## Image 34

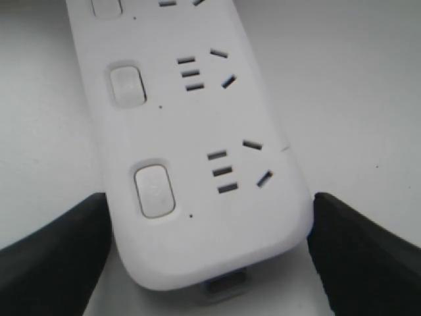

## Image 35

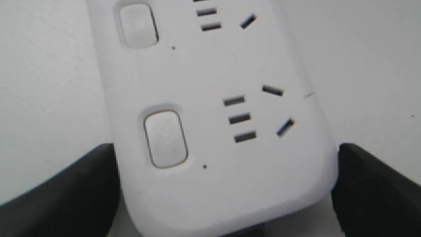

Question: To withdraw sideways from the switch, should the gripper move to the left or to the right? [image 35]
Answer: right

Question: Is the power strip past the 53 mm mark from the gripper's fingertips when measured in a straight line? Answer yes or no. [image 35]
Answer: no

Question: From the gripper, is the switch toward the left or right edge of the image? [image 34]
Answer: left

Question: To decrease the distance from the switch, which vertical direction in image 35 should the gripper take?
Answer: up

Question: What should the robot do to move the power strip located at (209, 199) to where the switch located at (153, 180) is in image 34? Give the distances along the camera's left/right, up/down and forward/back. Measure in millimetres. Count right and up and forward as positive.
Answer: (-17, 6, 1)

